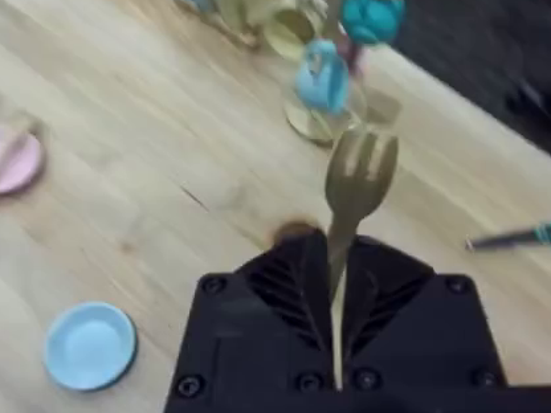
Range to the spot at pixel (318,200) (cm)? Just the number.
54.0

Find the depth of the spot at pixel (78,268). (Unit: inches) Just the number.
20.2

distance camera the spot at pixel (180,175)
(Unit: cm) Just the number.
55.1

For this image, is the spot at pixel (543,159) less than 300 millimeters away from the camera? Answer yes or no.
No.

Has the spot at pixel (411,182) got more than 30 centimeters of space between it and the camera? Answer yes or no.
Yes.

